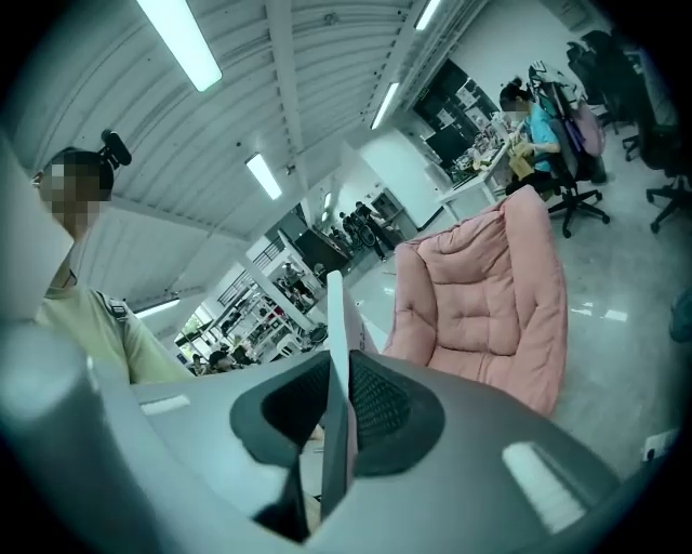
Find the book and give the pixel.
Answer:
(337, 368)

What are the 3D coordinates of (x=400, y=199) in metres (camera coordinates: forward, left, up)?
(3.407, -1.359, 1.675)

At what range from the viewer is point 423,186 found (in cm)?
341.8

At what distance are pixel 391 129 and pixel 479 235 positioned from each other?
4689mm

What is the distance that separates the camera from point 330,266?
5.204 metres

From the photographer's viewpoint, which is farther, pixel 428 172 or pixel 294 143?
pixel 294 143

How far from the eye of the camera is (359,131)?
3.233 metres

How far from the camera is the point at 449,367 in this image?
1.717 ft

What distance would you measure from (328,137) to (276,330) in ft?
14.116

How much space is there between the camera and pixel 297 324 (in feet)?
12.465

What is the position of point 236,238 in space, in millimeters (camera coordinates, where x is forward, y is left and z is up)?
(3372, 2392, 808)

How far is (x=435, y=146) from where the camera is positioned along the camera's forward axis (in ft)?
4.323

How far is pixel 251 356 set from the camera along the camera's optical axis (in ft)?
11.342

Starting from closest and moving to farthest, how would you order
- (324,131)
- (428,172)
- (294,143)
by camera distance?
(428,172), (294,143), (324,131)

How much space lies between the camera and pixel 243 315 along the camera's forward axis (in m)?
3.758

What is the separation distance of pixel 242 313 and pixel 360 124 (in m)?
5.567

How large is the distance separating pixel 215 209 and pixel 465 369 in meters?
3.427

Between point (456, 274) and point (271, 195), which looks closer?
point (456, 274)
